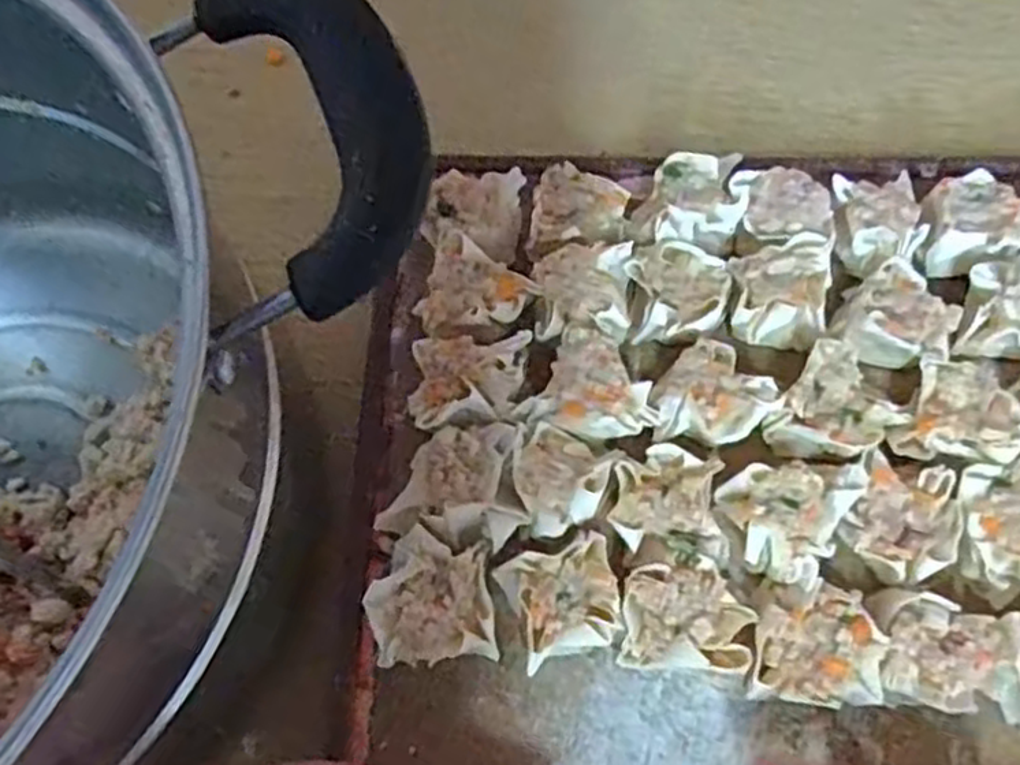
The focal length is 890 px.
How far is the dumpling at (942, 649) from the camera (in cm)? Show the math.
Edge pixels: (869, 611), (1019, 612)
Actual size ≈ 4.3 cm
Apparent size = √((1019 - 869)² + (612 - 611)²) = 150 px
Distance = focal length × actual size / apparent size = 890 × 4.3 / 150 = 25.5 cm
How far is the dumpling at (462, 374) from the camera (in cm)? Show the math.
Edge pixels: (411, 353), (528, 353)
Actual size ≈ 3.8 cm
Apparent size = 528 - 411 = 117 px
Distance = focal length × actual size / apparent size = 890 × 3.8 / 117 = 28.9 cm
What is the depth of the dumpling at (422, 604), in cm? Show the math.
Edge pixels: (418, 523), (418, 664)
Actual size ≈ 4.2 cm
Apparent size = 664 - 523 = 141 px
Distance = focal length × actual size / apparent size = 890 × 4.2 / 141 = 26.5 cm
